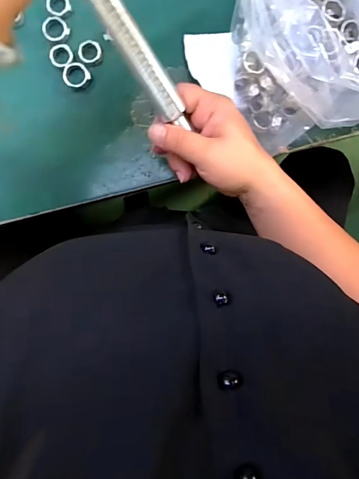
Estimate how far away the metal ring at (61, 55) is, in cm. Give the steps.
Endpoints: (48, 56), (73, 56)
Real span: about 2.3 cm
Span in the image = 73 - 48 = 25 px
Focal length: about 360 px
Depth = focal length * real span / span in the image = 360 * 2.3 / 25 = 33.1 cm
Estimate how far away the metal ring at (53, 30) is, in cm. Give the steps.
Endpoints: (41, 29), (70, 29)
Real span: about 2.6 cm
Span in the image = 70 - 41 = 29 px
Depth = focal length * real span / span in the image = 360 * 2.6 / 29 = 32.3 cm
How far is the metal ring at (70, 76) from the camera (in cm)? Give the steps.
Endpoints: (61, 76), (91, 76)
Real span: about 2.8 cm
Span in the image = 91 - 61 = 30 px
Depth = focal length * real span / span in the image = 360 * 2.8 / 30 = 33.6 cm
